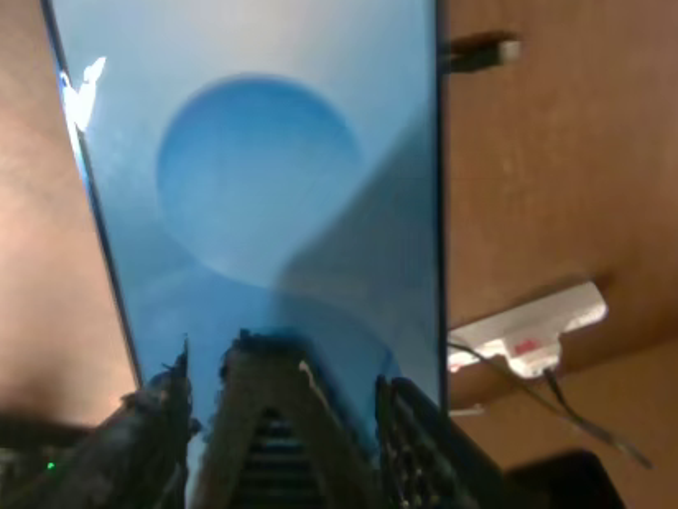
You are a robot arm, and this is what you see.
(1) If we only count the gripper's forward direction, how far is the phone at (x=244, y=28) from the fingertips? Tell me briefly.
Solution: About 3.3 cm, forward only.
(2) Shift needed to aim at the phone at (x=244, y=28), excluding any forward motion? Tell me briefly.
Solution: Translate 0.8 cm to the left and 5.9 cm up.
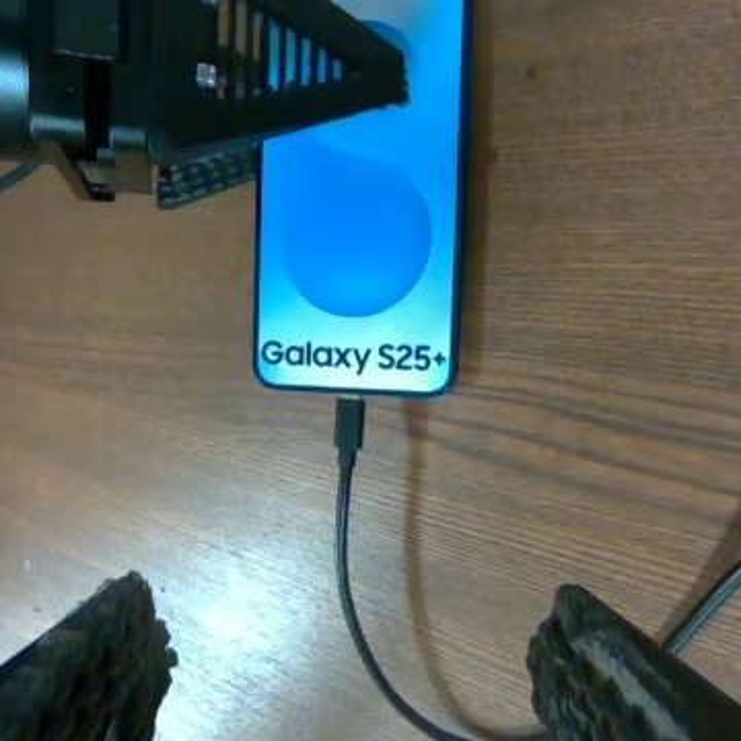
(3) If we only count the gripper's forward direction, how far is the phone at (x=359, y=192) from the fingertips? Tell me briefly.
Solution: About 17.6 cm, forward only.
